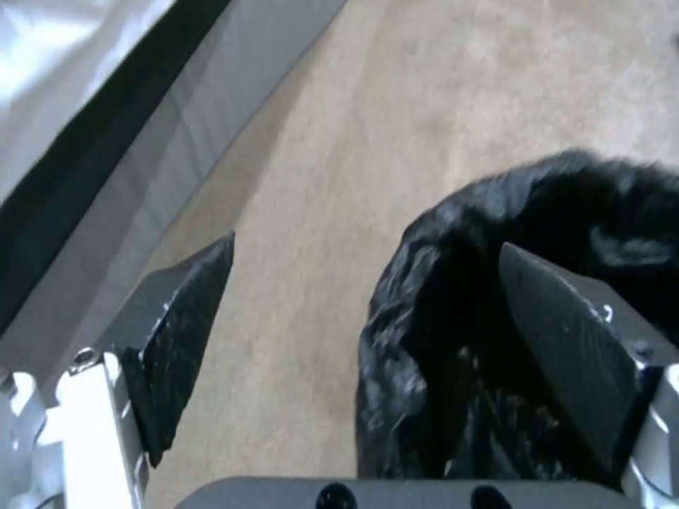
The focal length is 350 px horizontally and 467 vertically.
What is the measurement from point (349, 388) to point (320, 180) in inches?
11.65

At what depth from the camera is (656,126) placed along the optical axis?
2.077ft

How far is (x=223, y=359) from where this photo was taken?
0.50 m

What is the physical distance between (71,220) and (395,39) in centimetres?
69.7

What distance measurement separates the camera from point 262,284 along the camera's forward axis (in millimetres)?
553

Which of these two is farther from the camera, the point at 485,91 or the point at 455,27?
the point at 455,27

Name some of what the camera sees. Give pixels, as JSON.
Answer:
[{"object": "crumpled liner", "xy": [453, 318]}]

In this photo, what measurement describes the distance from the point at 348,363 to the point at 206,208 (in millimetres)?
346

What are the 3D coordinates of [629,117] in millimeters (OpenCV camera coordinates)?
(540, -192, 647)

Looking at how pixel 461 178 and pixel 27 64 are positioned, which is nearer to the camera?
pixel 27 64

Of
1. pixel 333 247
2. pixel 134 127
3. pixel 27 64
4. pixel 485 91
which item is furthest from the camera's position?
pixel 485 91

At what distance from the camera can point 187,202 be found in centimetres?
61.8

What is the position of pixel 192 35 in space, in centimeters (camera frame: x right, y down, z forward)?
(-20.4, -22.6, 47.6)

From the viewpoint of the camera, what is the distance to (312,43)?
2.685 feet

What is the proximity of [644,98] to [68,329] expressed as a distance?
40.23 inches

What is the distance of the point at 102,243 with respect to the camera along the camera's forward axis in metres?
0.48

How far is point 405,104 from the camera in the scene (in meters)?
0.71

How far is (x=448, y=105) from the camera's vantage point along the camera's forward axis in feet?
2.29
